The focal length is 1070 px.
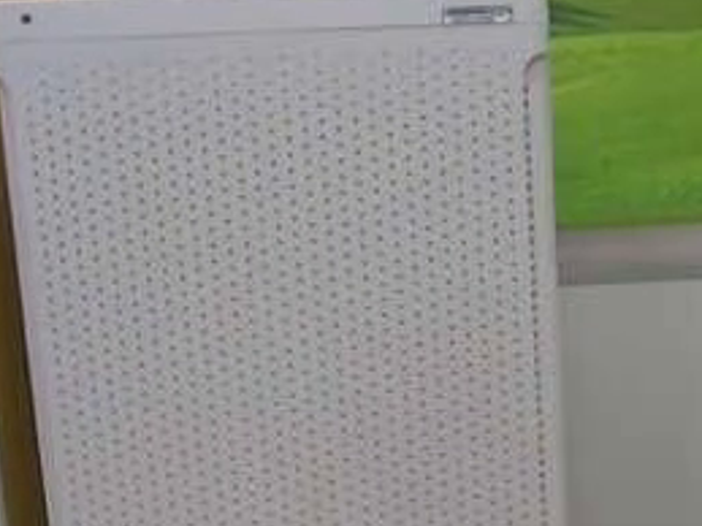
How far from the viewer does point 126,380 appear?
3.774 feet

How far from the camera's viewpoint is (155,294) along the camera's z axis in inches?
44.74

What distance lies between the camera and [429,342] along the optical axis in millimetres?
1098

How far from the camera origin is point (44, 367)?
1165mm

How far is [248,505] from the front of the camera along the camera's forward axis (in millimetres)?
1143

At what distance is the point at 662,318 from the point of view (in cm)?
156.5

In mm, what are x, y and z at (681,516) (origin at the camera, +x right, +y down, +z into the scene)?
(512, 395, 1588)

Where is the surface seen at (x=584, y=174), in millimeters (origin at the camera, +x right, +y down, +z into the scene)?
(345, -132, 1565)

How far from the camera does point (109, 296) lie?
3.752 ft

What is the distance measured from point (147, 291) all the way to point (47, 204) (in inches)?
5.05

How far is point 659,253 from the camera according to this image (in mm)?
1557

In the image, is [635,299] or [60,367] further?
[635,299]

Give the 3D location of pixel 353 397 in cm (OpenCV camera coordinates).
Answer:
(0.5, 13.9, 111.4)

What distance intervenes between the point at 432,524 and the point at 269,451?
7.30 inches

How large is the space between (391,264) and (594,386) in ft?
2.041

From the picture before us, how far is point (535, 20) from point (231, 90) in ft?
1.002

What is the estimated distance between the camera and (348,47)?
3.548 feet

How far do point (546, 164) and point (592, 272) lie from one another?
0.545 meters

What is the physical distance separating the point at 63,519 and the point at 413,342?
414mm

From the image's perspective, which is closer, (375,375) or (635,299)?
(375,375)
